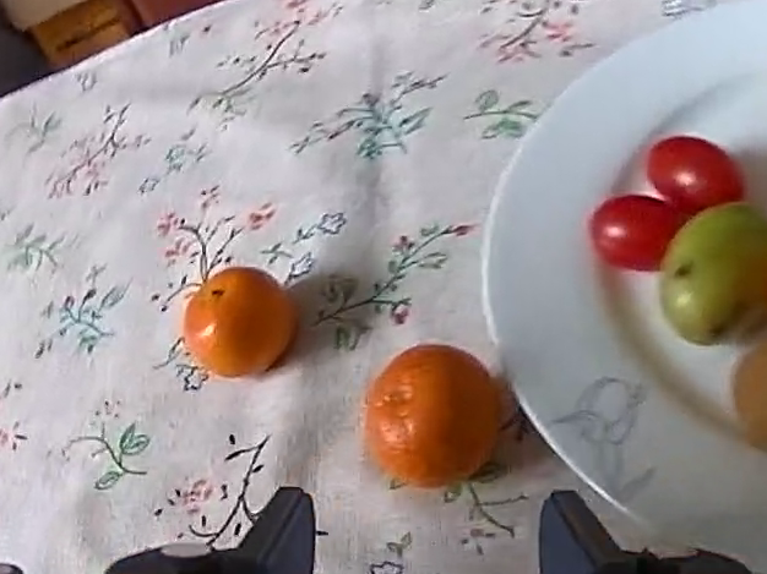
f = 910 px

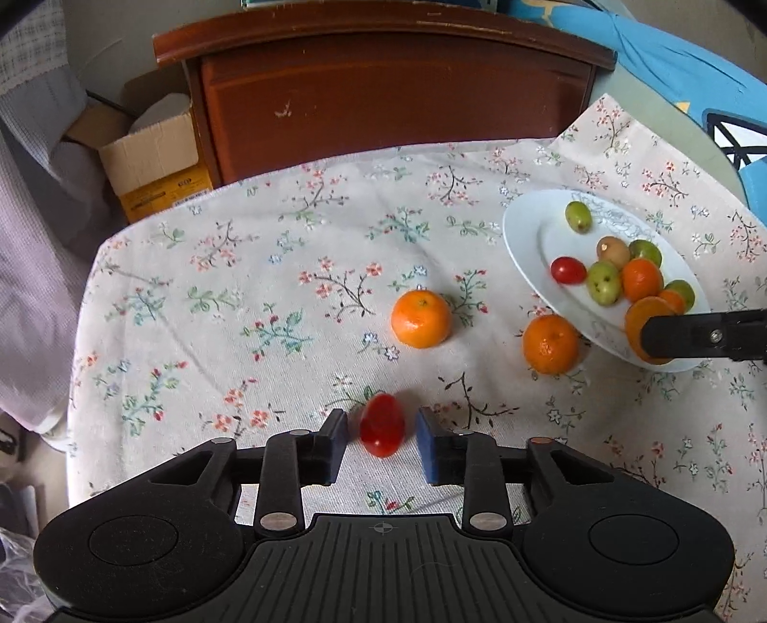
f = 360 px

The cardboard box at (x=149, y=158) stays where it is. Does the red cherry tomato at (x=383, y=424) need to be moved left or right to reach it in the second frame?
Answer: left
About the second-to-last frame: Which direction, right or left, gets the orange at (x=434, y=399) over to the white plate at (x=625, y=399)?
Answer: right
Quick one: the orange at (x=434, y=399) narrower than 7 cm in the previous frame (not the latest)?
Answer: Yep
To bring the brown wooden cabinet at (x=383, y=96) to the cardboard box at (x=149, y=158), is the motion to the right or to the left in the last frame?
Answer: left
